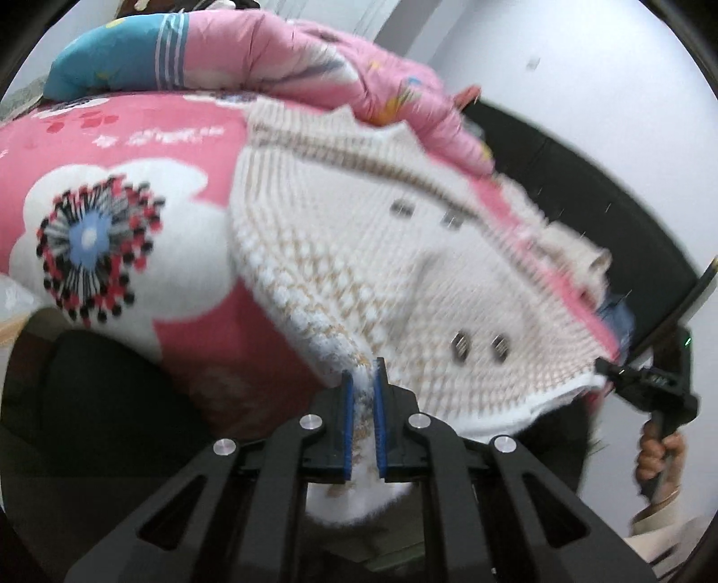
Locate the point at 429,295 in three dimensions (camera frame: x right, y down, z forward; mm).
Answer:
(57, -6, 222)

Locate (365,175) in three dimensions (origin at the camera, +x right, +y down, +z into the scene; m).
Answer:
(0.008, -0.162, 0.327)

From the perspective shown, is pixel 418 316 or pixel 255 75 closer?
pixel 418 316

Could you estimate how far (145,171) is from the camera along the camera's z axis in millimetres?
170

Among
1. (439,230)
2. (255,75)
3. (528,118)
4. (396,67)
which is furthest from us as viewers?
(528,118)

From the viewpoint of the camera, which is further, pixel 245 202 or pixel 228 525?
pixel 245 202

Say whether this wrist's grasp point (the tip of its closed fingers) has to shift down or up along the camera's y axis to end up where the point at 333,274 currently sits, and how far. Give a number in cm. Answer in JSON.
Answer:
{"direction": "up", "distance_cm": 5.5}

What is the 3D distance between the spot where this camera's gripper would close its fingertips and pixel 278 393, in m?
0.106

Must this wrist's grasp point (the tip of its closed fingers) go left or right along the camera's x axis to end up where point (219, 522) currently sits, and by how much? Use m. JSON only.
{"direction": "left", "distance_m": 0.032}

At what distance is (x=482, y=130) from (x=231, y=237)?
1567mm

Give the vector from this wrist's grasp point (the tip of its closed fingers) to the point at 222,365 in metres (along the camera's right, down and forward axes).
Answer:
(-0.101, 0.011, 0.053)

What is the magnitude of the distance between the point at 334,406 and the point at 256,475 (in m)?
0.036

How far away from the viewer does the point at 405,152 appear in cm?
39.4

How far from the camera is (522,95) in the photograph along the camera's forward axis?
96.8cm

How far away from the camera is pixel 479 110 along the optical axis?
47.92 inches

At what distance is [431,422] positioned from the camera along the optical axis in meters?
0.077

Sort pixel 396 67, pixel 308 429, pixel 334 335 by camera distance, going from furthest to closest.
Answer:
pixel 396 67
pixel 334 335
pixel 308 429

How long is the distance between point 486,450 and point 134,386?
21.2 centimetres

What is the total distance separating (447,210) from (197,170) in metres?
0.321

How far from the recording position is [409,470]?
6.4cm

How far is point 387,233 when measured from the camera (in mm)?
255

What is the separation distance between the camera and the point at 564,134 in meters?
0.783

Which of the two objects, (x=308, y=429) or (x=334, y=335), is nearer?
(x=308, y=429)

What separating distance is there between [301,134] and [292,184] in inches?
4.18

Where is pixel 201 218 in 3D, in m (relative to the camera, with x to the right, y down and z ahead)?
(-0.115, -0.062, 0.172)

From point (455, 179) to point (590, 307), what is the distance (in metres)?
0.435

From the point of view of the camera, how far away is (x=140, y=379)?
0.504 feet
